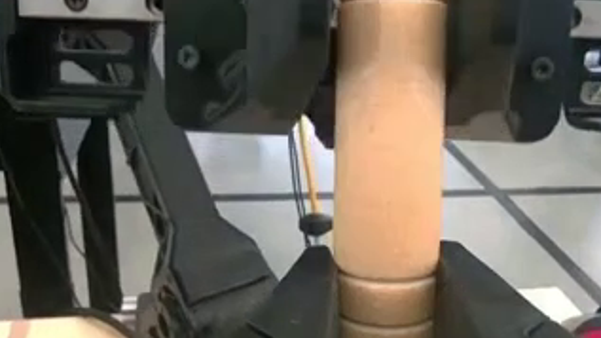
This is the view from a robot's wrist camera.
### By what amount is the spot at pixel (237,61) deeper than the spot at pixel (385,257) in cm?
5

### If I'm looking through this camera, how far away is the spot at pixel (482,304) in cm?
8

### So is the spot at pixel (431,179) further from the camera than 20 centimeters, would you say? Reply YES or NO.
NO

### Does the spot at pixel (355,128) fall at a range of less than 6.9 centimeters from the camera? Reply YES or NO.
NO

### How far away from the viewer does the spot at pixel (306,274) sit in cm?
9

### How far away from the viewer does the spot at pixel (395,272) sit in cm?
9

